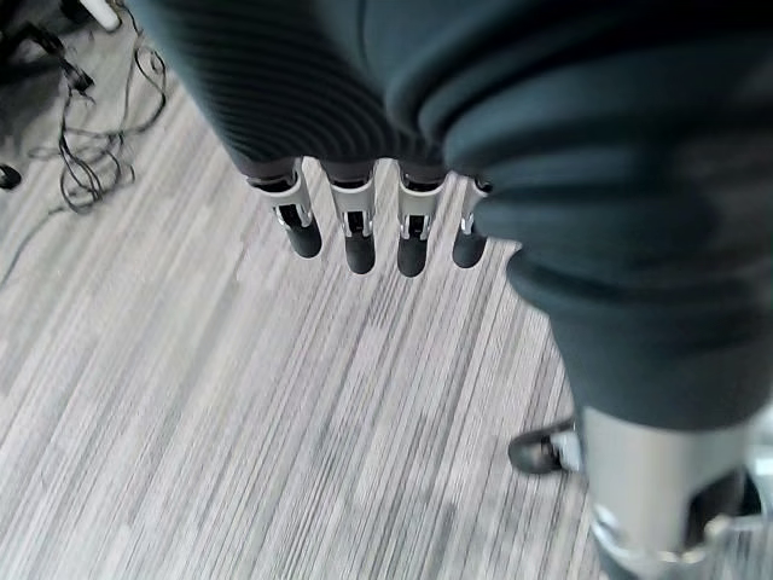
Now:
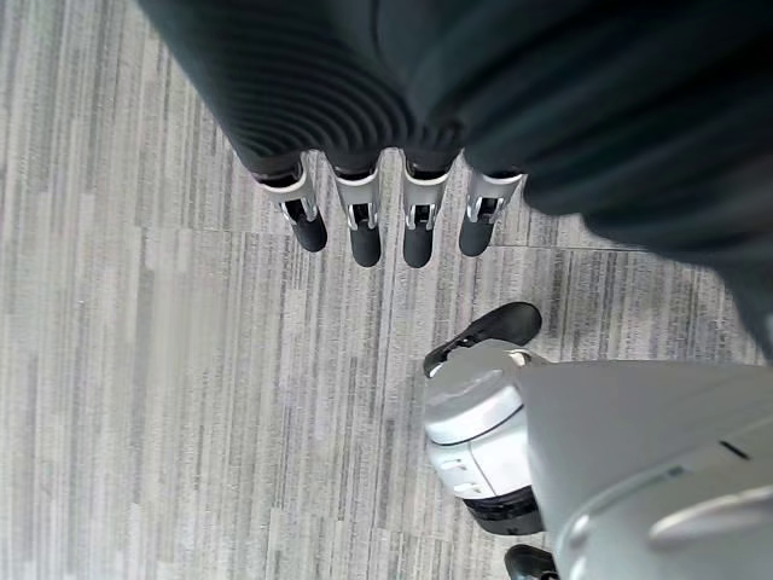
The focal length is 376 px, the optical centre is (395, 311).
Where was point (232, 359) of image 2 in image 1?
[287, 387]
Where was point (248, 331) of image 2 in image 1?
[313, 361]
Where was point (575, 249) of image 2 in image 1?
hidden
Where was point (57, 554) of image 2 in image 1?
[23, 562]
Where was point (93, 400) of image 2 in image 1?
[132, 396]
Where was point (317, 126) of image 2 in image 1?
on the gripper
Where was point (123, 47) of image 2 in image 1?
hidden
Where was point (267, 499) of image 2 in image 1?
[272, 570]
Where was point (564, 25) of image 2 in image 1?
on the gripper
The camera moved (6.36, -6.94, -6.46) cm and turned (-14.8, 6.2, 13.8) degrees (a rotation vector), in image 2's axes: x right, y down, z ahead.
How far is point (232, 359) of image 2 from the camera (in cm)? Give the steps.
In image 1: (287, 387)
Lens distortion: small
With the camera's turn undone = (287, 387) rotated by (14.8, -6.2, -13.8) degrees = (255, 319)
Disparity in y = 319 - 359 = -40 px
Pixels from centre = 319 - 311 = 8 px
Depth = (focal length · move down - pixels from centre · move ahead) / disparity = (376 · (-6.94) - 8 · (-6.46)) / (-40) = (-2609.44 - (-51.68)) / (-40) = -2557.76 / (-40) = 63.9 cm
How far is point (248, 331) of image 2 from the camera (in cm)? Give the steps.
In image 1: (313, 361)
Lens distortion: small
With the camera's turn undone = (313, 361) rotated by (14.8, -6.2, -13.8) degrees = (273, 288)
Disparity in y = 288 - 331 = -43 px
Pixels from centre = 288 - 311 = -23 px
Depth = (focal length · move down - pixels from centre · move ahead) / disparity = (376 · (-6.94) - (-23) · (-6.46)) / (-43) = (-2609.44 - 148.58) / (-43) = -2758.02 / (-43) = 64.1 cm
